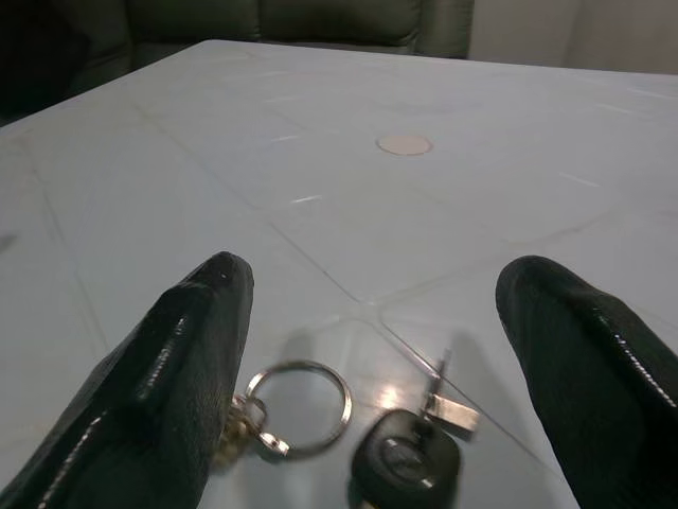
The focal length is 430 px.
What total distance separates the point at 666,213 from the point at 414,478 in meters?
0.276

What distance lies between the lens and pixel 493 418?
16.8 centimetres

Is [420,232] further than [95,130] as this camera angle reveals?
No

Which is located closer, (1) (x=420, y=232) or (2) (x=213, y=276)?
(2) (x=213, y=276)

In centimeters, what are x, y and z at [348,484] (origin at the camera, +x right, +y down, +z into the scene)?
(0.4, 8.2, 14.9)

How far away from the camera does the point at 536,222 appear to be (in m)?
0.287

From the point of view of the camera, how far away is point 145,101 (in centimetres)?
48.8

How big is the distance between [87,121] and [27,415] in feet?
1.146

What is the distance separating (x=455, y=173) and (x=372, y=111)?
16.0 centimetres

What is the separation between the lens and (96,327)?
20.7 centimetres

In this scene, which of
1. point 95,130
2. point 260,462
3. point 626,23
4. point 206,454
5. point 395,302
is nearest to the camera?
point 206,454

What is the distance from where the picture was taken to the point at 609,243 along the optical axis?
0.267 metres

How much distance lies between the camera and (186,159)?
14.23 inches

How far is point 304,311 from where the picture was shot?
0.217 metres

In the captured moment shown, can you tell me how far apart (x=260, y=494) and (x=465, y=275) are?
0.502 feet

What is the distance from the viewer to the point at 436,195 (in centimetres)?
31.7

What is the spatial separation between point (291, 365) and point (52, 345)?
0.365ft

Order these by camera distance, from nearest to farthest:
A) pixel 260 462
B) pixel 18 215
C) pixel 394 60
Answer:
1. pixel 260 462
2. pixel 18 215
3. pixel 394 60

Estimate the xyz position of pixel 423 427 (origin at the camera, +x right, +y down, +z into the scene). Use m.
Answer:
(0.031, 0.064, 0.154)

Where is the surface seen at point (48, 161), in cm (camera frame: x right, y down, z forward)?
(-23.6, -7.1, 35.4)

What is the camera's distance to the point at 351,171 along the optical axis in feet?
1.144

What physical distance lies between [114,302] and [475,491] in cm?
18.5
